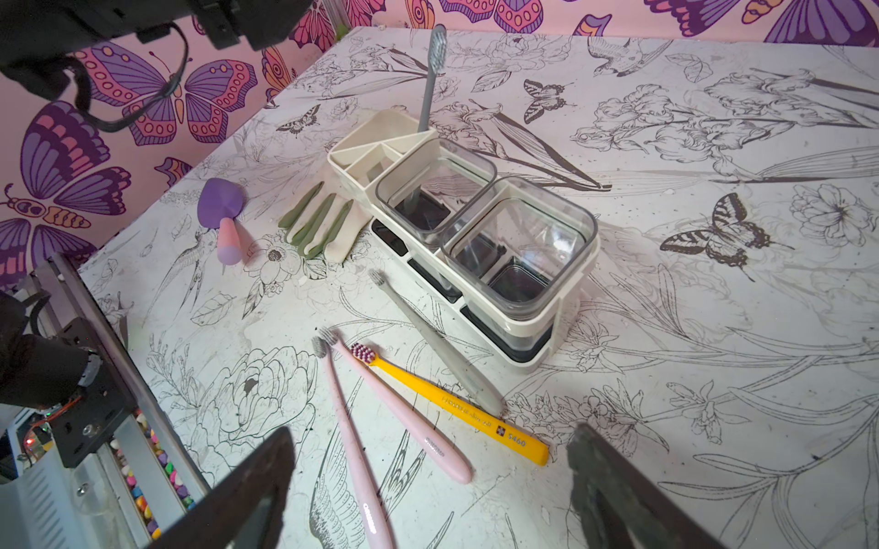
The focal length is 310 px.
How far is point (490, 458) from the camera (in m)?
0.23
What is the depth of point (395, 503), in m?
0.23
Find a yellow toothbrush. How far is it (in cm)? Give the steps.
Location: (456, 405)
Opposite edges: (375, 358), (548, 458)
Size in the image = √((548 − 375)² + (458 − 358)²) = 200 px
Physical size ≈ 15.8 cm
Depth = focal length × physical size / size in the image = 310 × 15.8 / 200 = 24.5 cm
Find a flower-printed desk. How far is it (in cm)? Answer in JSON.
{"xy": [713, 380], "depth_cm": 22.2}
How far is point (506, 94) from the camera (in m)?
0.45
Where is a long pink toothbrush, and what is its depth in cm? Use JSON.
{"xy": [351, 456], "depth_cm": 24.8}
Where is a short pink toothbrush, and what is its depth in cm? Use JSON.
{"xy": [395, 408], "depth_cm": 25.8}
